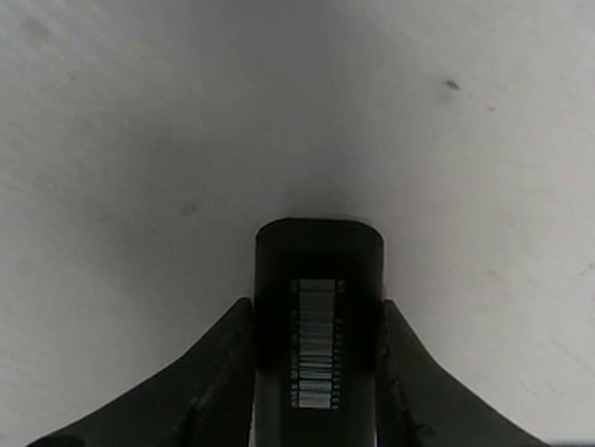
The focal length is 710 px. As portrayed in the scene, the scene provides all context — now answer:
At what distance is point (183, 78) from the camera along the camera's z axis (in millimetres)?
124

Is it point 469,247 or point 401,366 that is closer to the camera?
point 401,366

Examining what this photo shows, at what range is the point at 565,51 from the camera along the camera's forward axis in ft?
0.39

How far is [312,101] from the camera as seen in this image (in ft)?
0.41

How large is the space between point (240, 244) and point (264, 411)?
36 millimetres

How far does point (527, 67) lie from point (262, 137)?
0.05m

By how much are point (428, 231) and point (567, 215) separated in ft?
0.09

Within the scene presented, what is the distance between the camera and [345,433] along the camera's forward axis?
0.481 ft

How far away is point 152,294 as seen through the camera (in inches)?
5.88

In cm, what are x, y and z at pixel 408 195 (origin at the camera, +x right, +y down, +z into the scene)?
(2.1, -0.5, 13.5)

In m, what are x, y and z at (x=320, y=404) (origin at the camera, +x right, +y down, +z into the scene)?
(0.005, 0.037, 0.143)

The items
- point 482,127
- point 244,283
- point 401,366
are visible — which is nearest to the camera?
point 401,366

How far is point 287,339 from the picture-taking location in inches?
5.39

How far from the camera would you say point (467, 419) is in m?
0.09

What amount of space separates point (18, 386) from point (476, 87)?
4.73 inches

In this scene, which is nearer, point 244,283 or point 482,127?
point 482,127

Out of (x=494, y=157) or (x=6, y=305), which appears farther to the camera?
(x=6, y=305)

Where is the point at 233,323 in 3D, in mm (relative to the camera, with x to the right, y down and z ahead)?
(-12, 19, 132)

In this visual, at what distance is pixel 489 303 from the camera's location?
0.15 m

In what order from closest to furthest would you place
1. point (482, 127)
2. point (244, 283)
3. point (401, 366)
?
point (401, 366) → point (482, 127) → point (244, 283)

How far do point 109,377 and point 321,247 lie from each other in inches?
2.57

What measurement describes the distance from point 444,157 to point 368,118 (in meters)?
0.02

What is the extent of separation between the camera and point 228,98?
12.6 centimetres
